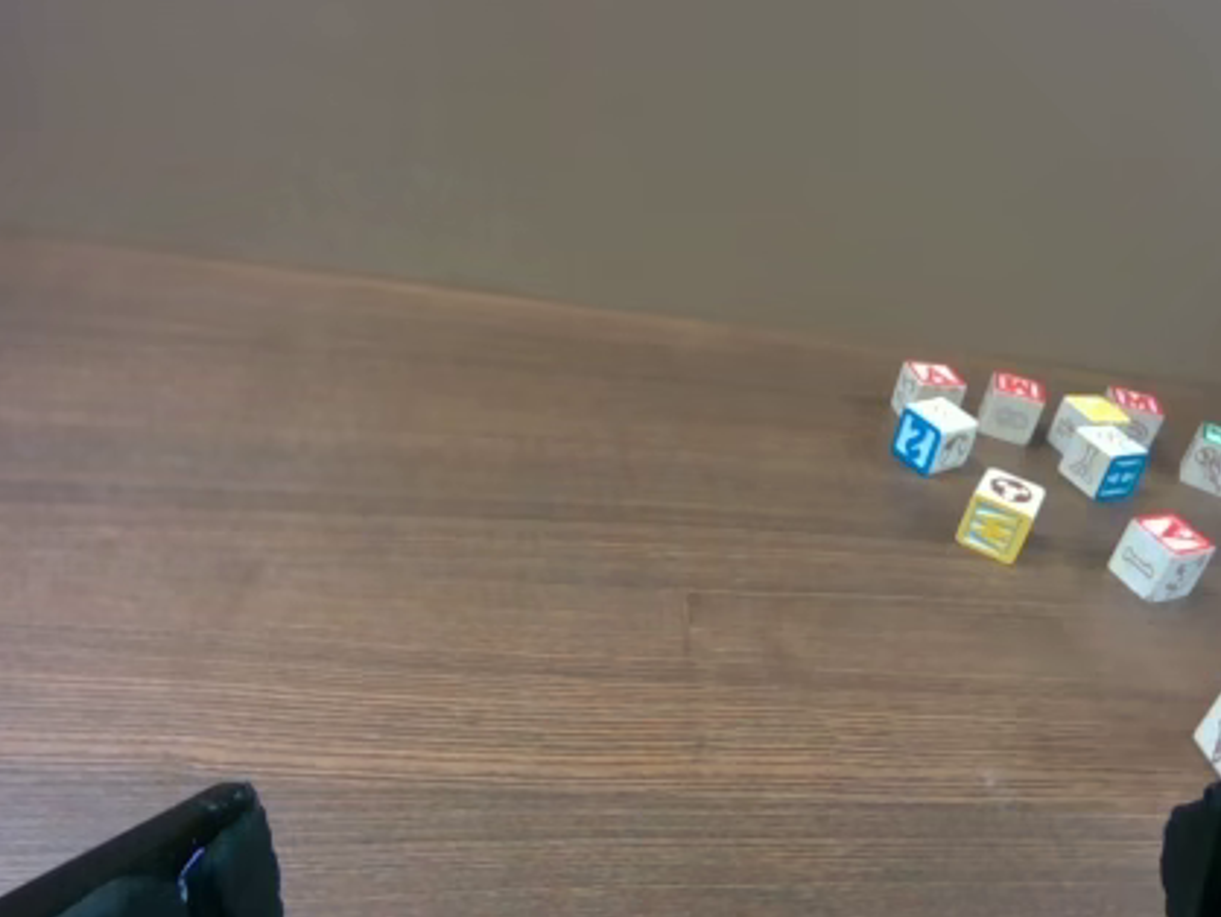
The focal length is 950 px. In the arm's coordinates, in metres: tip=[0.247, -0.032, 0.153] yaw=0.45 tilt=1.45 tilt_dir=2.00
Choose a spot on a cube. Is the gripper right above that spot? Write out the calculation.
Cube: at (1006, 500)
Going straight down, the gripper lands: below the picture
Gap right in the picture: about 0.155 m
Gap up in the picture: about 0.313 m
Picture right, in the arm's axes = (cos(yaw), sin(yaw)) = (cos(0.45), sin(0.45)) = (0.900, 0.435)
Picture up, in the arm's axes = (-sin(yaw), cos(yaw)) = (-0.435, 0.900)
Move = gap right * picture right + gap up * picture up = 0.155 * (0.900, 0.435) + 0.313 * (-0.435, 0.900) = (0.003, 0.349) m
Goal = tip + move = (0.247, -0.032) + (0.003, 0.349) = (0.250, 0.317) m
Length of the move = sqrt(0.003^2 + 0.349^2) = 0.349 m
Lined up (within 0.02 m)? 0.349 >= 0.02, so no
